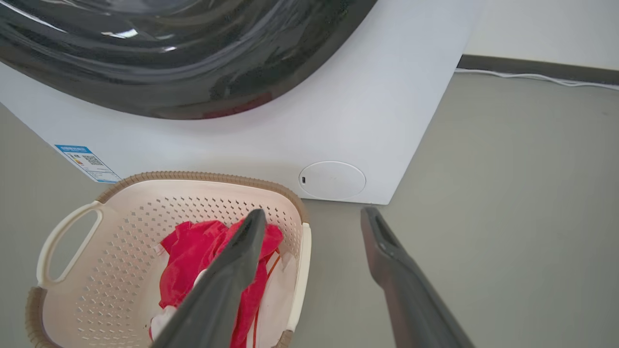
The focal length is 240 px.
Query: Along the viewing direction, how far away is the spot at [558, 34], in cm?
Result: It's 81 cm away.
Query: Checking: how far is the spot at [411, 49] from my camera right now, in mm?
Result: That's 237 mm.
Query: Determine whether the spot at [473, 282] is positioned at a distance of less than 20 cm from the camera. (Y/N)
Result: N.
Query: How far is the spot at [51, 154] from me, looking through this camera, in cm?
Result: 61 cm.
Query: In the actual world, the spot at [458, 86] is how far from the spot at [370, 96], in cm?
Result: It's about 69 cm.
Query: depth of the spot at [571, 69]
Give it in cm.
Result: 87 cm, roughly.
